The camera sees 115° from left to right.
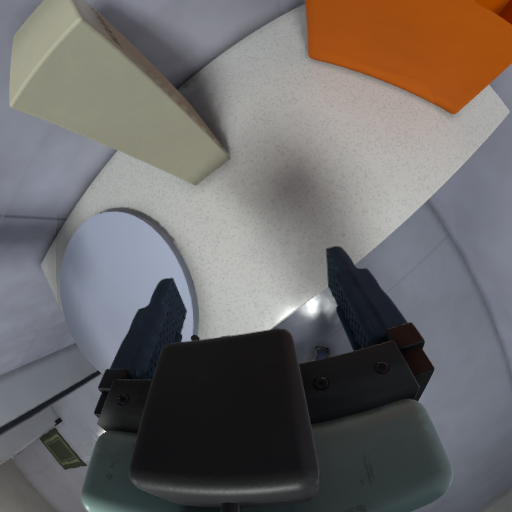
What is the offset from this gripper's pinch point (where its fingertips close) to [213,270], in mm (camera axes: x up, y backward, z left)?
(-5, -220, 61)

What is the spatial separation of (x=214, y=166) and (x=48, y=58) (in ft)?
0.922

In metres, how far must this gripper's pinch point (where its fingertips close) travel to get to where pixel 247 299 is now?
0.218

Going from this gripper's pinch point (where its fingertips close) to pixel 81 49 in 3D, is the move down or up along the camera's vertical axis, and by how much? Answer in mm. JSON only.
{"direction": "up", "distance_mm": 137}

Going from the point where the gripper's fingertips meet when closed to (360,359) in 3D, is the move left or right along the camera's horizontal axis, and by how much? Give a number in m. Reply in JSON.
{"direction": "right", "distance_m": 0.033}

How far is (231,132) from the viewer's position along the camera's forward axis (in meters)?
0.360

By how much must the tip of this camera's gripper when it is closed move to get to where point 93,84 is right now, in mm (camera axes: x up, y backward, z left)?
(131, 39, 106)

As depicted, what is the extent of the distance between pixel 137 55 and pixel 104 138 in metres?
0.091

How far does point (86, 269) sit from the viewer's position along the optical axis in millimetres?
405

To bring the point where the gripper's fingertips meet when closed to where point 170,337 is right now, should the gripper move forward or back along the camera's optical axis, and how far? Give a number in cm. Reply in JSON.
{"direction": "back", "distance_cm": 2.7}

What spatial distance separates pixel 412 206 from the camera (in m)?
0.316

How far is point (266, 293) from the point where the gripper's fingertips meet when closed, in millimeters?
211

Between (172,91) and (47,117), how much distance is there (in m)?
0.154

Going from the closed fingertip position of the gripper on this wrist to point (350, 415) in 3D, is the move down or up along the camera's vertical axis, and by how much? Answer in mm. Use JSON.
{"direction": "down", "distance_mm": 24}

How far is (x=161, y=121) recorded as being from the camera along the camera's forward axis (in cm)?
20.1

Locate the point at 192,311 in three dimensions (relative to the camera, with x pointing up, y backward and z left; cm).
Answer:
(-8.2, -36.5, 9.4)

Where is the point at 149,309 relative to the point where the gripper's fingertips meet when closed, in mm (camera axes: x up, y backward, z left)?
(-12, 33, 54)

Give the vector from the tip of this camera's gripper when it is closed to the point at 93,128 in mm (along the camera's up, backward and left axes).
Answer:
(116, 4, 125)

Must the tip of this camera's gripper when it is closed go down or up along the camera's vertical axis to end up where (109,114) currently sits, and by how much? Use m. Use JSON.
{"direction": "up", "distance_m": 0.125}

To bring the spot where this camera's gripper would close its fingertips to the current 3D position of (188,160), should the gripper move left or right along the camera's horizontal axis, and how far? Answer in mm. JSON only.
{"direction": "left", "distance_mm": 81}
